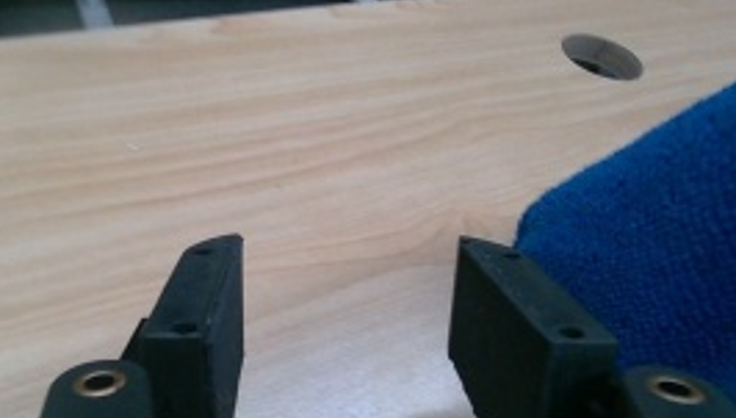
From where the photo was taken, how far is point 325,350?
0.20m

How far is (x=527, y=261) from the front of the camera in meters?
0.10

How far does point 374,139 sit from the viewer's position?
28.2 cm

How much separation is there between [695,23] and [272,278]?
1.259ft

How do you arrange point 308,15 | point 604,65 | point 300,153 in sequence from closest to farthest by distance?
point 300,153, point 308,15, point 604,65

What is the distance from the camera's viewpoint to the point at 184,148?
24.9 centimetres

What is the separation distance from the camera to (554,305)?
0.09m

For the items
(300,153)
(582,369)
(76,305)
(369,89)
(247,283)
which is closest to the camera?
(582,369)

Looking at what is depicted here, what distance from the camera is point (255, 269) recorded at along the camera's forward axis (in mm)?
213

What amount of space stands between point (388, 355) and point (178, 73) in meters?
0.17

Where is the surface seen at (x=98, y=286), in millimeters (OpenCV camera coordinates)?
(-91, 26, 192)

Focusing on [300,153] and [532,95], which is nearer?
[300,153]

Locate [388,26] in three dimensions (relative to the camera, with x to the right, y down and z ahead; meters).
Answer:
(0.010, -0.105, 0.359)

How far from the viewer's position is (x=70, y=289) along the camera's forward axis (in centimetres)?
18.9

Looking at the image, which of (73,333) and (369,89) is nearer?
(73,333)

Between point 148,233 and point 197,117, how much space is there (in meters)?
0.07

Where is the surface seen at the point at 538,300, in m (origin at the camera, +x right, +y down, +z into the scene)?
(0.023, 0.013, 0.087)

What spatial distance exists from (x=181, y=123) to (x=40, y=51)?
84 mm

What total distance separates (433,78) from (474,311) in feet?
0.80

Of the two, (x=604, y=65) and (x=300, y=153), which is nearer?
(x=300, y=153)

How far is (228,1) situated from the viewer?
5.311ft

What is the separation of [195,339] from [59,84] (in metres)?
0.23

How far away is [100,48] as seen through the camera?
0.28 meters
